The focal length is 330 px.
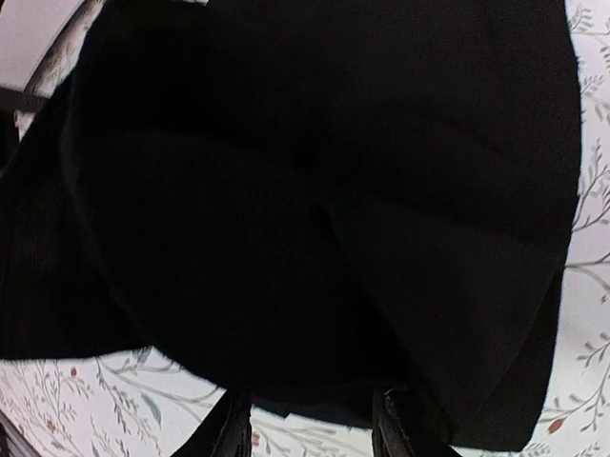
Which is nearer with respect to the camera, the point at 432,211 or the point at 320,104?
the point at 432,211

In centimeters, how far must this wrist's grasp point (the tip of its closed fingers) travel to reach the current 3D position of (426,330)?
6.1

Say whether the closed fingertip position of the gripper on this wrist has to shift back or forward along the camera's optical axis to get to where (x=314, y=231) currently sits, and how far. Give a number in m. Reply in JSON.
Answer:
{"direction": "forward", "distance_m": 0.047}

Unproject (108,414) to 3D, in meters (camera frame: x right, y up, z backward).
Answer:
(-0.153, -0.145, -0.189)

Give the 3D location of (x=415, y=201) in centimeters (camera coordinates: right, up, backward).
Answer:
(4.9, 1.2, -14.2)

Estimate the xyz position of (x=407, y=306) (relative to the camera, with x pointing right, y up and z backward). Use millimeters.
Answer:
(43, -34, -131)

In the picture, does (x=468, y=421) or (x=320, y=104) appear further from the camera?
(x=320, y=104)

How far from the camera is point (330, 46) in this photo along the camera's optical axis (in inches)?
6.34

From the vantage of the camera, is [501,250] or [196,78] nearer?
[501,250]

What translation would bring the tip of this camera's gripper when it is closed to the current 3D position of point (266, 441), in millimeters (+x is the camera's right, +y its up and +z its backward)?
(-25, -71, -65)

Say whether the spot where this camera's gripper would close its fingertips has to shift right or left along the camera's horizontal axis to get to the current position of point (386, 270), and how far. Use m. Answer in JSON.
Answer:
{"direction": "right", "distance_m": 0.033}

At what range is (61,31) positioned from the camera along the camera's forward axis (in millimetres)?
281

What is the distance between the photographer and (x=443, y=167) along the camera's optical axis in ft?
0.462

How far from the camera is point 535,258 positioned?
4.95 inches

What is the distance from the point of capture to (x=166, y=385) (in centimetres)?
17.9

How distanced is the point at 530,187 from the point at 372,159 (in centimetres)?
8.1

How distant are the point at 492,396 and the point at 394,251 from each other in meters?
0.085

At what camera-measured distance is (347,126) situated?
154 millimetres

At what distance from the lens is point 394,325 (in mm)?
130

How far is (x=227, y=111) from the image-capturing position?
0.549ft

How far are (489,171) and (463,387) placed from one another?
0.329 feet

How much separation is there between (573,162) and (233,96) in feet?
0.624

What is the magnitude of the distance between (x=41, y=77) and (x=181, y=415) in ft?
1.323

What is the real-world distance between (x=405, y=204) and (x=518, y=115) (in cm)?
7.9

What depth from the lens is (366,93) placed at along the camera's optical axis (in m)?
0.154
